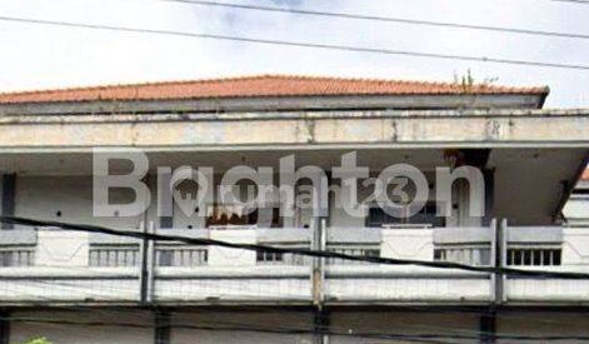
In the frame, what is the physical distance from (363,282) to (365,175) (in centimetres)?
300

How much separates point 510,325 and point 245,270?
482 cm

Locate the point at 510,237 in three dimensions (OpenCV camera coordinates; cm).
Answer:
(373, 112, 2395)

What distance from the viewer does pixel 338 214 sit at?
26.5 m

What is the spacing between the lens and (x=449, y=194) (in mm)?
26196

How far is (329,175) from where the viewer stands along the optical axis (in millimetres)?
26223

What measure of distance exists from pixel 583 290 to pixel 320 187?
539 cm

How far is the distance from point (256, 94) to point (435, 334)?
5.88 metres

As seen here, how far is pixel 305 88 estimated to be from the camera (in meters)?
27.8

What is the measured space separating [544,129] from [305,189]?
4761 mm

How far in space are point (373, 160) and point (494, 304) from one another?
12.0ft

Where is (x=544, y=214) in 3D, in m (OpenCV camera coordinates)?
(5.48, 0.93, 30.47)

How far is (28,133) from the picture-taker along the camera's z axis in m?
25.4

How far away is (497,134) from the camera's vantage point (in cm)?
2440

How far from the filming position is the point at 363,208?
26358mm

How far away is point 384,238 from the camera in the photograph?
24.2 meters

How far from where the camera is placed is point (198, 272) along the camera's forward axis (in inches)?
945

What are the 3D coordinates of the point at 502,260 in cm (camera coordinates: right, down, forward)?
(352, 151, 2357)
